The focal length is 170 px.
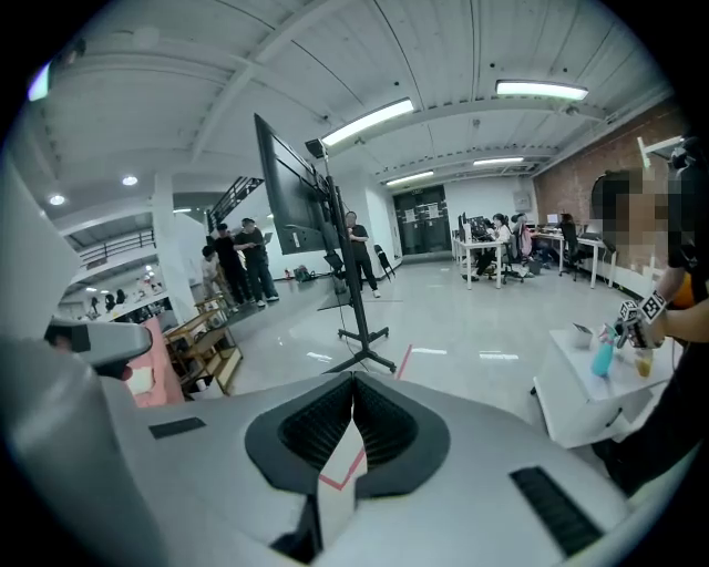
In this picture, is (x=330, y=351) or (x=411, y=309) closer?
(x=330, y=351)

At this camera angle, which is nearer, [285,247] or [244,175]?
[285,247]

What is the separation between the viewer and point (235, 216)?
4.738 m

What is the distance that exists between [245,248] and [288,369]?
2.231 meters

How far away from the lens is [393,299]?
109.72 inches

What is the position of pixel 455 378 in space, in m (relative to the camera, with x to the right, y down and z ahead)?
(0.723, 0.635, 1.014)

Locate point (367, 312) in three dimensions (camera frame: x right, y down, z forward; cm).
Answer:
(18.4, 34.9, 248.6)

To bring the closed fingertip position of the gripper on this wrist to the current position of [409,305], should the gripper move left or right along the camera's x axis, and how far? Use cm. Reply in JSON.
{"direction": "right", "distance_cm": 82.4}

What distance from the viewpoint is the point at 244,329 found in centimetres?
246.7

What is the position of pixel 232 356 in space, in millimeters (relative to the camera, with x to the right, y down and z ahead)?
(-1339, 724, 1517)

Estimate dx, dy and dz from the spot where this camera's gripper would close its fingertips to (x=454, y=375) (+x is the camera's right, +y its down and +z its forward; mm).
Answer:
(734, 577, 932)

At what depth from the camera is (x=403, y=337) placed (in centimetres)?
168.2

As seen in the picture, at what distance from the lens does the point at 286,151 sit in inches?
27.34

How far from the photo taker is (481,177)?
12.492ft

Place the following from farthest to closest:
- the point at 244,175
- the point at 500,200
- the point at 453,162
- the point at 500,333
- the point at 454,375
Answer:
the point at 500,200 → the point at 453,162 → the point at 244,175 → the point at 500,333 → the point at 454,375

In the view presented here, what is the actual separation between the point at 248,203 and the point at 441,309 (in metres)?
5.605

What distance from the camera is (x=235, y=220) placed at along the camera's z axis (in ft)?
16.033

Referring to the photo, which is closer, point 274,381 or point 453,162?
point 274,381

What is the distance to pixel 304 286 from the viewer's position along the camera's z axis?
16.330 feet

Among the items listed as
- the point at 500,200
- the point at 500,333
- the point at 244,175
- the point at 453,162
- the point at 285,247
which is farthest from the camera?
the point at 500,200

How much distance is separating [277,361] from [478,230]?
10.833 ft

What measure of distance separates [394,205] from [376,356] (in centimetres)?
549.3

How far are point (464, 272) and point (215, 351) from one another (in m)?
4.492

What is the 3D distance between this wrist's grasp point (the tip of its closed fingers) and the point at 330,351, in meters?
1.696

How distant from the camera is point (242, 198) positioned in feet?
14.413

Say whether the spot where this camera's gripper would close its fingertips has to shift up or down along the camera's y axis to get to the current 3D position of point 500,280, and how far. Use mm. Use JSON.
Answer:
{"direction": "up", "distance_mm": 199}

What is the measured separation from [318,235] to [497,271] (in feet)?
9.287
